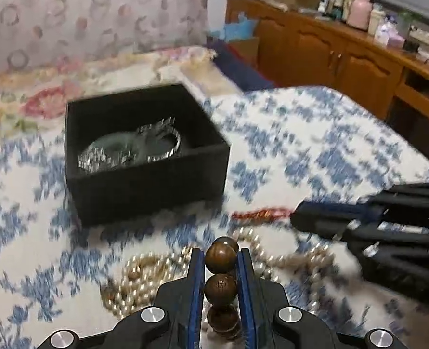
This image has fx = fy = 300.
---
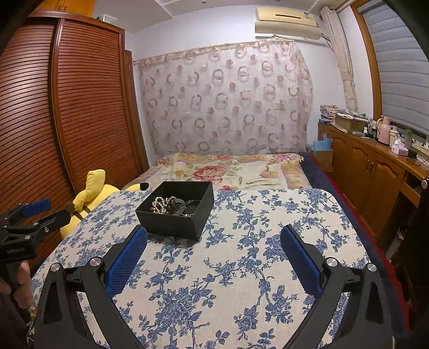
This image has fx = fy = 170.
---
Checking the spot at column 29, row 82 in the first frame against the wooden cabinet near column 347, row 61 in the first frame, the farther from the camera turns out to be the wooden cabinet near column 347, row 61 in the first frame.
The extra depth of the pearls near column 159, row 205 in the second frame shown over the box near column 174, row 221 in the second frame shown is 7.8 cm.
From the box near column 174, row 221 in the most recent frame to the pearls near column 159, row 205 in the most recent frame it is 9.6 cm.
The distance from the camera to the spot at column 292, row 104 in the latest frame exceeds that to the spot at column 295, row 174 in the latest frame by 69.2 cm.
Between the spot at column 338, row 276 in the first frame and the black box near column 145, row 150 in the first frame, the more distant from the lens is the black box near column 145, row 150 in the first frame.
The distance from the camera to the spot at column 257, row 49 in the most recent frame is 154.3 cm.
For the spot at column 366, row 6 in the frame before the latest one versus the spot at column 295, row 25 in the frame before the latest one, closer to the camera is the spot at column 366, row 6 in the frame before the latest one.
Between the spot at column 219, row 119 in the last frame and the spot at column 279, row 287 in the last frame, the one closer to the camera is the spot at column 279, row 287 in the last frame.
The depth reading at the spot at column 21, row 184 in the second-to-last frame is 25.9 cm.
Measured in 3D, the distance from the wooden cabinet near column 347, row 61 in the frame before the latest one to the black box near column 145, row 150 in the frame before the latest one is 141.4 cm.
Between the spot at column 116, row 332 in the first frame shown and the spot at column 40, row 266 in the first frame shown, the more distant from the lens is the spot at column 40, row 266 in the first frame shown.
